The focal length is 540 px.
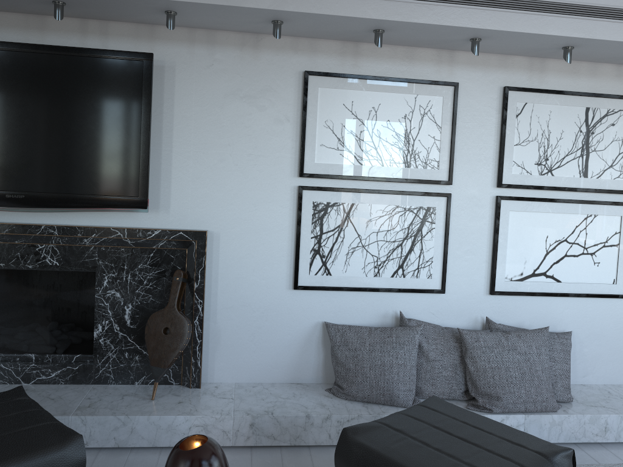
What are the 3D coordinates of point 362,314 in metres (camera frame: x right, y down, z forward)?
(0.26, 0.53, 2.77)

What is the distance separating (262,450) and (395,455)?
91 cm

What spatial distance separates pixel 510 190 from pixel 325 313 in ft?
3.82

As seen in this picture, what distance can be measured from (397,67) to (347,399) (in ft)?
5.43

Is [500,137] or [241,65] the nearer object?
[241,65]

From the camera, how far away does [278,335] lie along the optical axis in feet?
8.94

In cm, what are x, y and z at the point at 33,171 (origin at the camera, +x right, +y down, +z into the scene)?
(-125, -18, 242)

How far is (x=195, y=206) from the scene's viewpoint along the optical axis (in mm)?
2637

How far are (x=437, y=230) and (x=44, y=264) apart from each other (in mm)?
1924

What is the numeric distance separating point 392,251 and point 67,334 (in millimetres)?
1649

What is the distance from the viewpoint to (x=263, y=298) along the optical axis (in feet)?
8.87

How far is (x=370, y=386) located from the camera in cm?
252

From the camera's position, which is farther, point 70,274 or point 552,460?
point 70,274

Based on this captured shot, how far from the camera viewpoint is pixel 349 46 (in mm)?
2686

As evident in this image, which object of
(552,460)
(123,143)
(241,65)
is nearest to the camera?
(552,460)

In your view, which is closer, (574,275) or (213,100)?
(213,100)

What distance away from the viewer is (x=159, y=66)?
8.46ft

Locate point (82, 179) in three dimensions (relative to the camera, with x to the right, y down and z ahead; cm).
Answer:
(-104, -15, 245)

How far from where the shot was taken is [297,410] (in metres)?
2.42

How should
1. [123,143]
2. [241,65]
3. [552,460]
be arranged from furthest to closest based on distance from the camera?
1. [241,65]
2. [123,143]
3. [552,460]

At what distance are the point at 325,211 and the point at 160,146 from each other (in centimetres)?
87

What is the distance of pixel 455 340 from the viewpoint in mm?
2685

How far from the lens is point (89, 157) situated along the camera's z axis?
2.45 metres
